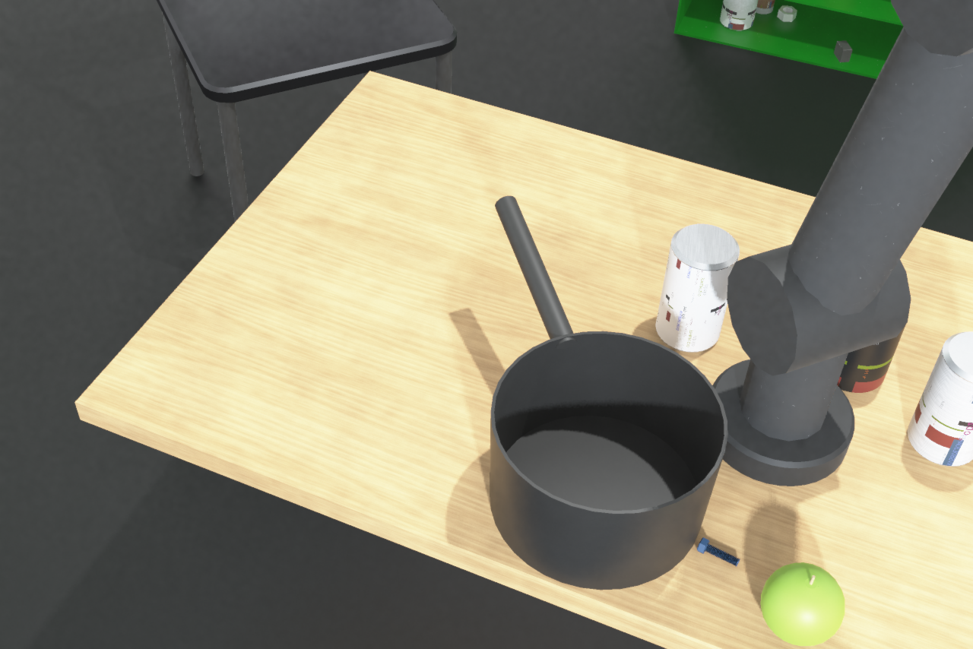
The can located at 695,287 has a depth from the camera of 118.8 centimeters.
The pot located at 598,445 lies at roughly 116.4 centimeters from the camera.
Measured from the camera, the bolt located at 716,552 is 107.9 centimeters away.
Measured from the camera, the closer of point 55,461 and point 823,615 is point 823,615.
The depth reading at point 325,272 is 132.2 centimeters.
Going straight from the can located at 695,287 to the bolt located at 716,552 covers 25.8 centimeters.
